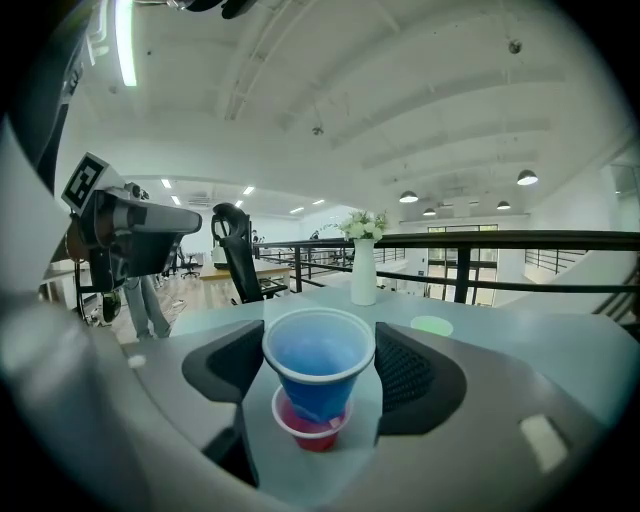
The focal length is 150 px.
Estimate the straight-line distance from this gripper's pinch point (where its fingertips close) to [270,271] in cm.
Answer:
131.8

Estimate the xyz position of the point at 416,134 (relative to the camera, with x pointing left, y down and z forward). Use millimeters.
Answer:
(-2416, -2927, 2937)

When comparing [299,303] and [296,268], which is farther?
[296,268]

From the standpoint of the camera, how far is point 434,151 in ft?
10.82

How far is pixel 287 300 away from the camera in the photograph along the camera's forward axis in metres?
0.58

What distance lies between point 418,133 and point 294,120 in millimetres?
3062

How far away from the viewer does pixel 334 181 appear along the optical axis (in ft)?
15.15

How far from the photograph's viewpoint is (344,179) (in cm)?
475.7

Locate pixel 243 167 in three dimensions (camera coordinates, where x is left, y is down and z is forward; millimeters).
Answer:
(1692, -1742, 2796)

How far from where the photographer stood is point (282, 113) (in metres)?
2.40

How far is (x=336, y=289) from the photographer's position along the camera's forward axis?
0.72 m

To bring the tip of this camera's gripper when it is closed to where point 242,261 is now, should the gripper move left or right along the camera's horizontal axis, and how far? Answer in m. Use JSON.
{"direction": "left", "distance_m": 0.281}

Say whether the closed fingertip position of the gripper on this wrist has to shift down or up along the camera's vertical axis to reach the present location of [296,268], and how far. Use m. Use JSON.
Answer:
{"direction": "down", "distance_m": 0.163}

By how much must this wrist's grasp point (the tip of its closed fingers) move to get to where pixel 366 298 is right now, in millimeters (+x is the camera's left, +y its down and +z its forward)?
(-165, 125, 403)

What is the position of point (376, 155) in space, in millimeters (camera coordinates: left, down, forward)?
(-1679, -2883, 4091)

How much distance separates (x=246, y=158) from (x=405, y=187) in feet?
18.49

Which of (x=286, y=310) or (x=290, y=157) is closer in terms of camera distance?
(x=286, y=310)

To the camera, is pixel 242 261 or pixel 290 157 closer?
pixel 242 261

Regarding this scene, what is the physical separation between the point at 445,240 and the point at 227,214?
101.5cm

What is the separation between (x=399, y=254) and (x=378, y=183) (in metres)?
3.61

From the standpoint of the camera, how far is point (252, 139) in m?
2.65

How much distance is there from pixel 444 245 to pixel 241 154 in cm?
365.0

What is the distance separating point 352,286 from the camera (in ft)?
1.79

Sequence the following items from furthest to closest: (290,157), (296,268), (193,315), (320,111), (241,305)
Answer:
1. (290,157)
2. (320,111)
3. (296,268)
4. (241,305)
5. (193,315)

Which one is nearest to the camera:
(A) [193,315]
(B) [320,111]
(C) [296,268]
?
(A) [193,315]

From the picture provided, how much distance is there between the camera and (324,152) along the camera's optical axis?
3.82m

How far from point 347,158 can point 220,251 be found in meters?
4.53
